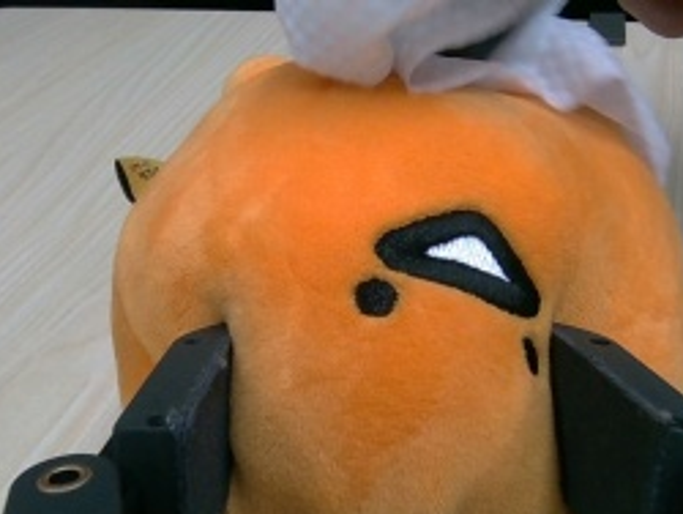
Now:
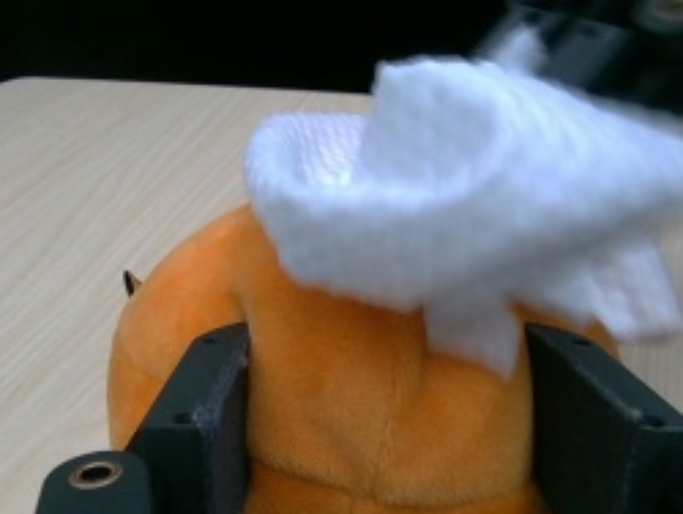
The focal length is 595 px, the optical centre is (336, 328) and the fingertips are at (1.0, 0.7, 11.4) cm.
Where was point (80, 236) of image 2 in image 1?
[63, 159]
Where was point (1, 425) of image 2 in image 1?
out of view
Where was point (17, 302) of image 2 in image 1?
out of view
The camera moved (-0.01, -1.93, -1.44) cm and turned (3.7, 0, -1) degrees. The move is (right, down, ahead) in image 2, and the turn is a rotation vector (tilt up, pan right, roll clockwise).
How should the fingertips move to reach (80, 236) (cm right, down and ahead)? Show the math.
Match in image 1: (63, 159)
Lens distortion: small
Corrected for the turn = (63, 159) rotated by (-3.7, 0, 1) degrees = (70, 195)
Shift in y = 195 - 236 = -41 px
Pixels from centre = 195 - 328 = -133 px
Depth = (focal length * move down - pixels from centre * move ahead) / shift = (595 * (-1.93) - (-133) * (-1.44)) / (-41) = (-1148.35 - 191.52) / (-41) = -1339.87 / (-41) = 32.7 cm
Right of the camera = (x - centre x) * depth / focal length = (80 - 336) * 32.7 / 595 = -14.1 cm
Down from the camera = (y - centre y) * depth / focal length = (236 - 328) * 32.7 / 595 = -5.1 cm
Offset = (right, down, depth) - fingertips = (-14.1, -5.1, 32.7) - (1.0, 0.7, 11.4) = (-15.1, -5.8, 21.3) cm
Between the fingers? no
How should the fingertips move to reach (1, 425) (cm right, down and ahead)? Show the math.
Match in image 1: out of view, so can't triangulate
Depth: about 22.8 cm
Right of the camera = (x - centre x) * depth / focal length = (1 - 336) * 22.8 / 595 = -12.8 cm
Down from the camera = (y - centre y) * depth / focal length = (425 - 328) * 22.8 / 595 = 3.7 cm
Offset = (right, down, depth) - fingertips = (-12.8, 3.7, 22.8) - (1.0, 0.7, 11.4) = (-13.8, 3.0, 11.4) cm
Between the fingers? no
